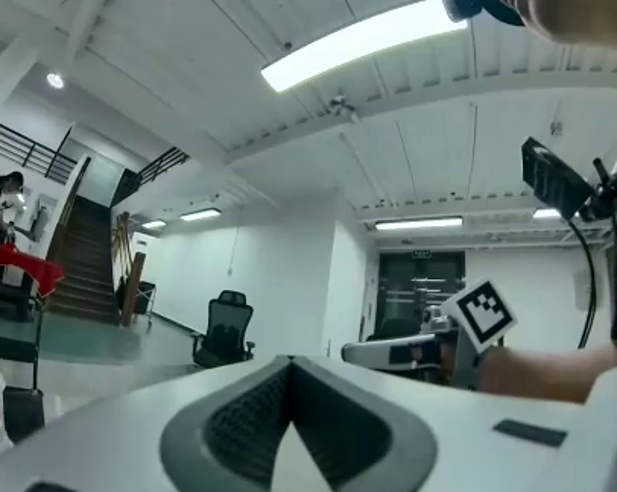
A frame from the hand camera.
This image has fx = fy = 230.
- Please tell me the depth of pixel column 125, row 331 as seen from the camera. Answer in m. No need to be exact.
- 2.7 metres.
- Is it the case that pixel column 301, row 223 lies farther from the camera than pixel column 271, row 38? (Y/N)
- Y.
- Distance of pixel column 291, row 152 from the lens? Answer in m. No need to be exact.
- 2.6 metres.
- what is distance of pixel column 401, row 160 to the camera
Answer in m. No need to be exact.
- 2.5 metres.
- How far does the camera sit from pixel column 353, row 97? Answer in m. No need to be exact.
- 1.8 metres.
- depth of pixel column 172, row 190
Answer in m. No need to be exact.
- 3.4 metres.
